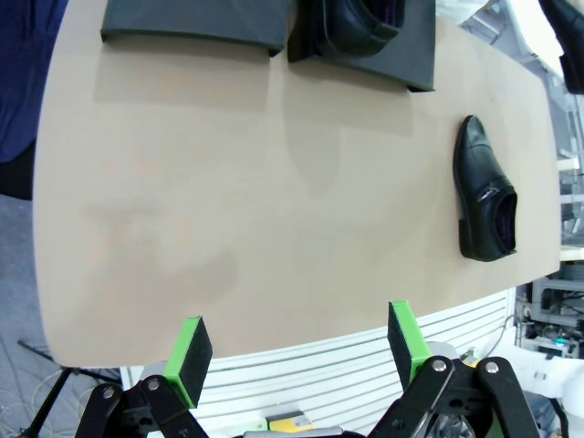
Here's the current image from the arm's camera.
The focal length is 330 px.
The range from the camera to the surface at (x=245, y=207) is 15.6 inches.
The surface at (x=172, y=173) lies at roughly 14.2 inches from the camera.
From the lens, the surface at (x=484, y=189) is about 19.4 inches away.
From the camera's viewpoint, the farther of the surface at (x=195, y=28) and the surface at (x=475, y=333) is the surface at (x=475, y=333).
The camera is separated from the surface at (x=197, y=169) by 14.7 inches.
The surface at (x=523, y=270) has a depth from the camera of 26.0 inches.
